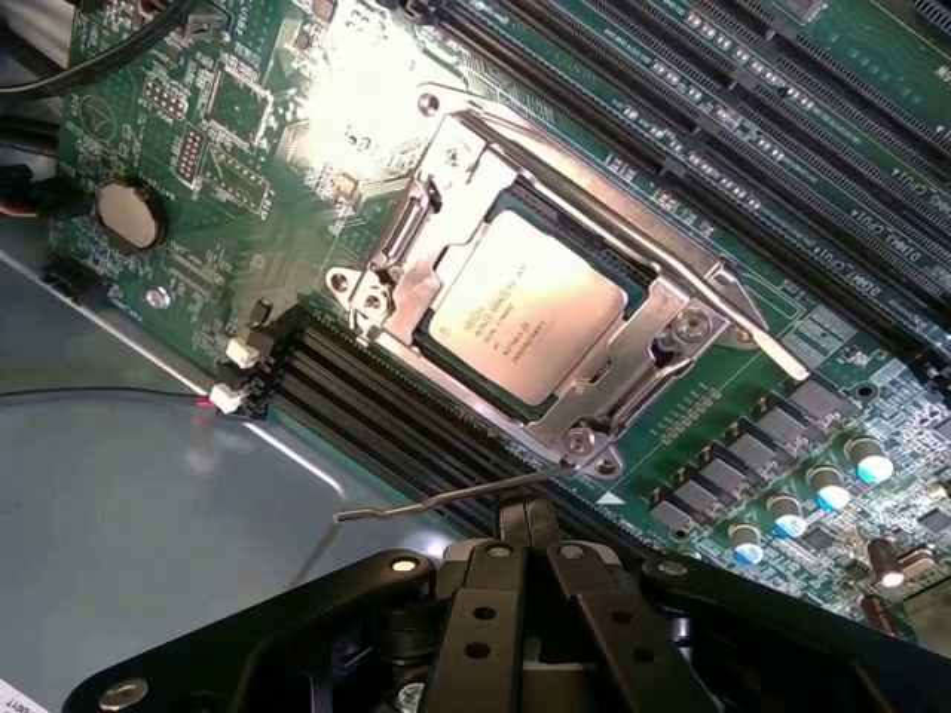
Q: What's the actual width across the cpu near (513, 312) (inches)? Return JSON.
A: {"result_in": 1.5}
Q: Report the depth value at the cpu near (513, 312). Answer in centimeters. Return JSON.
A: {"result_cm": 15.0}
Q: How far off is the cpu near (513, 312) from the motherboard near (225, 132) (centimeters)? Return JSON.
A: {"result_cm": 9.3}
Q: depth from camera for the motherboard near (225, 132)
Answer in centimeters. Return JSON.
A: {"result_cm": 15.9}
